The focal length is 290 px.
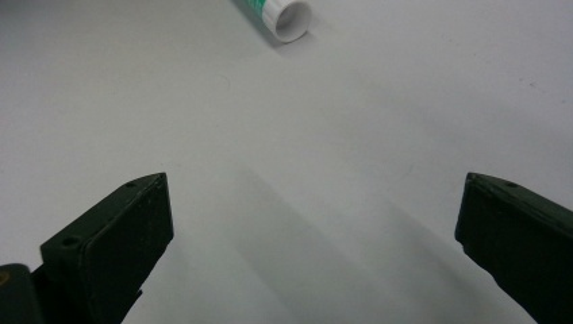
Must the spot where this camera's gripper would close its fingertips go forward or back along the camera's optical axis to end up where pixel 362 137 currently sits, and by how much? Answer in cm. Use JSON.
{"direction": "forward", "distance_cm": 2.8}

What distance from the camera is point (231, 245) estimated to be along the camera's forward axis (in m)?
0.120

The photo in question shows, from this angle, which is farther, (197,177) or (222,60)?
(222,60)

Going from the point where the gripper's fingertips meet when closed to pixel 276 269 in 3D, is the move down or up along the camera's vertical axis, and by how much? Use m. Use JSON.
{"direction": "down", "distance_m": 0.035}

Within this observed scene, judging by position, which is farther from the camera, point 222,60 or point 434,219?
point 222,60

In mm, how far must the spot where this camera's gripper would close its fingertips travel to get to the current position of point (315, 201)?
18

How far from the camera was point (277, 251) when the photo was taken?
118mm

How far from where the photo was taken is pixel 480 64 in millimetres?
156

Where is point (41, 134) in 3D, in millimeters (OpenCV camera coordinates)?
(-133, -15, 159)

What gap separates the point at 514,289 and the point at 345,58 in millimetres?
133

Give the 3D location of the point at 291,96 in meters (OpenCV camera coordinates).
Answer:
(0.003, -0.035, 0.157)

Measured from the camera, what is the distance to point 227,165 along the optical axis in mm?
139

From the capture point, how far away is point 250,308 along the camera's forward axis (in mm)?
108

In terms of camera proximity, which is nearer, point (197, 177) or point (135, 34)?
point (197, 177)

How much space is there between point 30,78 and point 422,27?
242 mm

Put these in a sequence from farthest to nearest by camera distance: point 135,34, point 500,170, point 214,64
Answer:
1. point 135,34
2. point 214,64
3. point 500,170

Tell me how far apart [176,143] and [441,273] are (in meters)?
0.130

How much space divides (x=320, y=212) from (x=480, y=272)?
0.205 ft

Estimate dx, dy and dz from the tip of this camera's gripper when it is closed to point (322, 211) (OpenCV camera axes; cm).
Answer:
(0.7, 1.4, 1.2)

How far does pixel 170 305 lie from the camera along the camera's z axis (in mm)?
111

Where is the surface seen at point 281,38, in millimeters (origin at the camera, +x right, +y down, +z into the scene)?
(-2, -72, 171)

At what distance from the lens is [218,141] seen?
0.480ft

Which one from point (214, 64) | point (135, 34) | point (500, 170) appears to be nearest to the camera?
point (500, 170)

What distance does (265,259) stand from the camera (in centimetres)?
11.6

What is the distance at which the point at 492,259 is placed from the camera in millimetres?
76

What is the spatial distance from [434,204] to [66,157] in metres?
0.178

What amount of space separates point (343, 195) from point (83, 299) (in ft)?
0.316
